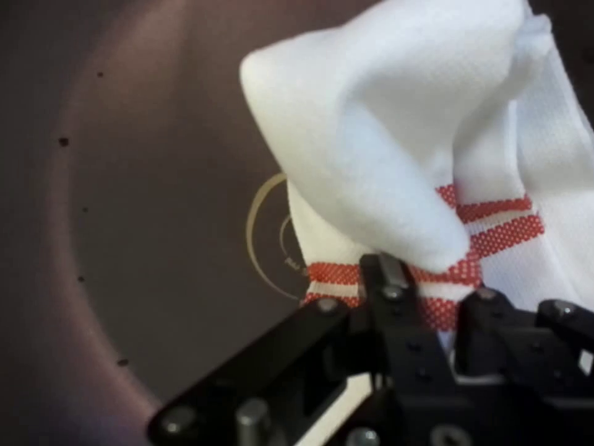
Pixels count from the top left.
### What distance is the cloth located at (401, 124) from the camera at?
Approximately 13.0 centimeters

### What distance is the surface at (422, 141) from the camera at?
Approximately 13.6 centimeters

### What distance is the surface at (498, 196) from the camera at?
Approximately 15.2 centimeters

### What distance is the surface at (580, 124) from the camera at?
Approximately 15.1 centimeters

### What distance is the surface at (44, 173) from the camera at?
Approximately 22.0 centimeters

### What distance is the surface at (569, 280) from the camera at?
Approximately 15.6 centimeters

